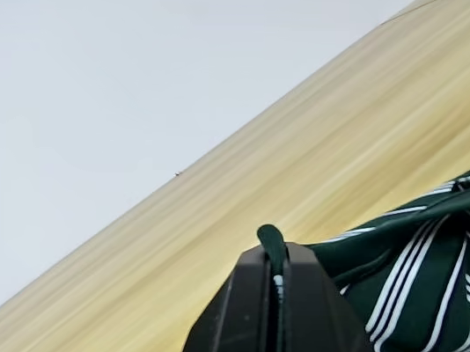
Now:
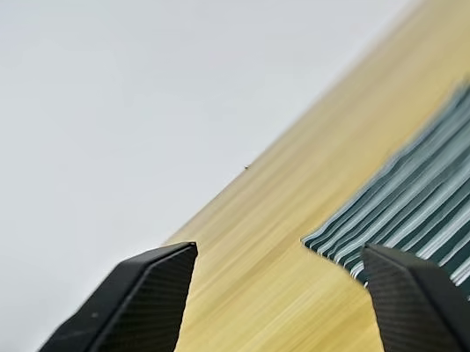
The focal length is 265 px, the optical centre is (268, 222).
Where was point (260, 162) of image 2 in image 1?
[187, 172]
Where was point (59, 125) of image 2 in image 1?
out of view
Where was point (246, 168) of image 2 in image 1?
[174, 176]
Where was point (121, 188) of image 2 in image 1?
[27, 183]
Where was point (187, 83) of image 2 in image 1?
[114, 81]
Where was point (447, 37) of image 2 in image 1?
[355, 82]
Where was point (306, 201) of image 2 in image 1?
[199, 223]
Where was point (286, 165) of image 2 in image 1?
[204, 180]
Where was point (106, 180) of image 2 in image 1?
[9, 173]
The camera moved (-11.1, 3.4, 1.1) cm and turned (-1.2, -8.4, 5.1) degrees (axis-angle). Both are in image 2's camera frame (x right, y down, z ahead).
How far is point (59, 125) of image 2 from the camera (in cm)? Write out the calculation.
Match in image 1: out of view, so can't triangulate
Depth ≈ 70.0 cm
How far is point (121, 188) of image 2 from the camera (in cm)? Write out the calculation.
Match in image 1: (27, 183)
Lens distortion: small
With the camera's turn undone = (27, 183) rotated by (1.2, 8.4, -5.1) degrees = (87, 200)
Parallax in x = 87 - 121 = -34 px
Pixels from centre = 87 - 268 = -181 px
Depth = (focal length × move right - pixels from centre × move ahead) / parallax = (265 × (-11.1) - (-181) × 1.1) / (-34) = (-2941.5 - (-199.1)) / (-34) = -2742.4 / (-34) = 80.7 cm
